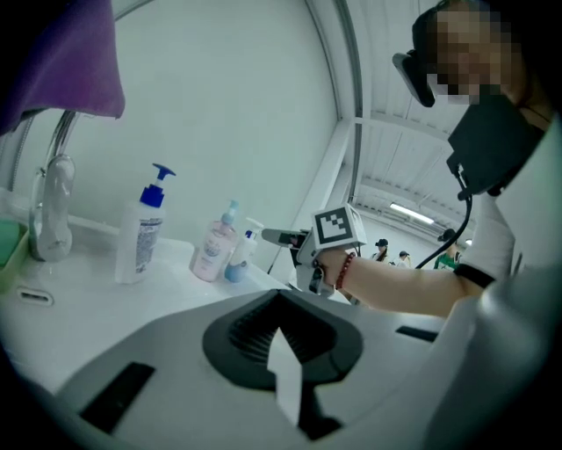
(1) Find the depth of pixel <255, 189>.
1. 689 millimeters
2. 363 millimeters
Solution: 1.
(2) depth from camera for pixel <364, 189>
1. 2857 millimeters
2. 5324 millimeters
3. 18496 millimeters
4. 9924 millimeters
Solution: 1.
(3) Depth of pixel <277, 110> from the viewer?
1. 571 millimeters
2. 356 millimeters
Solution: 1.
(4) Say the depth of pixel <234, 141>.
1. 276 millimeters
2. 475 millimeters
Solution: 2.
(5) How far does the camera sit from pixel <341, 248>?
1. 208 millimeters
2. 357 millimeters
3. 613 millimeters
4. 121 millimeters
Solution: 1.
